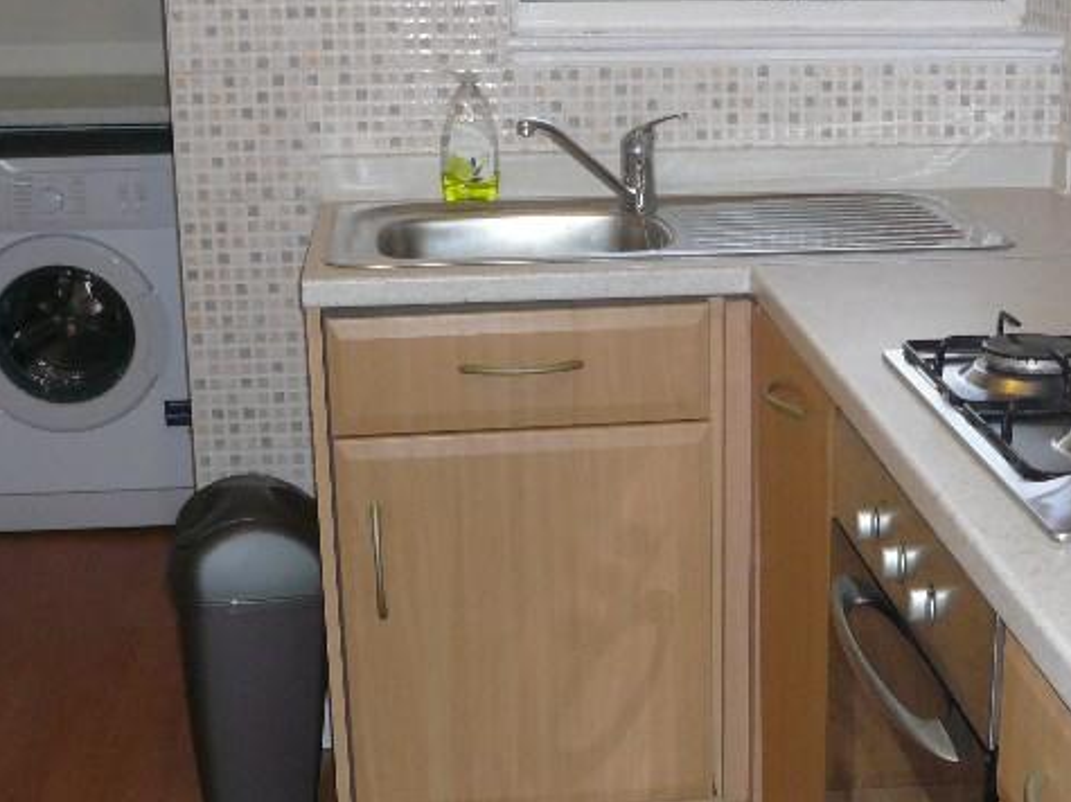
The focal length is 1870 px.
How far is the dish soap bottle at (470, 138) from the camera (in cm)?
280.9
